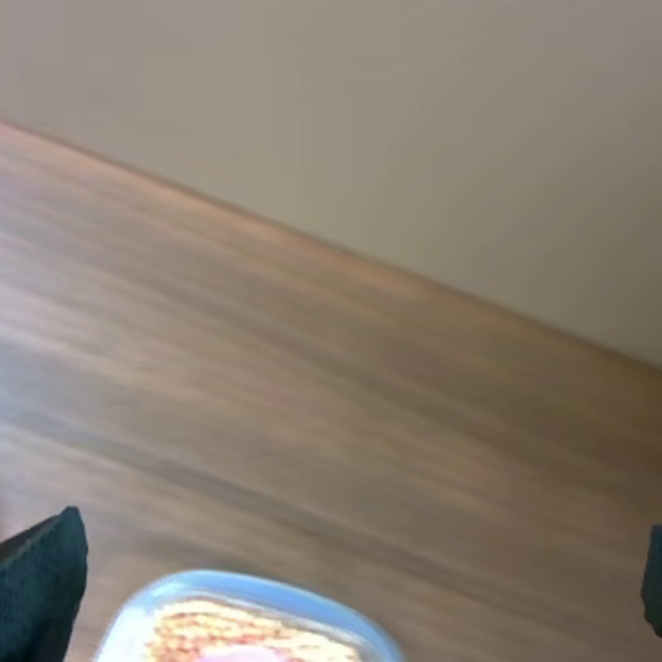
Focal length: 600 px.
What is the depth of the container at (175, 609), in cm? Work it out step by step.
True size: about 12.9 cm
Opposite edges: (118, 616), (361, 616)
Size in pixels = 361 - 118 = 243 px
Depth = focal length * true size / size in pixels = 600 * 12.9 / 243 = 31.9 cm
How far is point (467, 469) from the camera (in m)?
0.48
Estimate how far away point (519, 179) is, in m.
0.42
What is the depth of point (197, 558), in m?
0.39
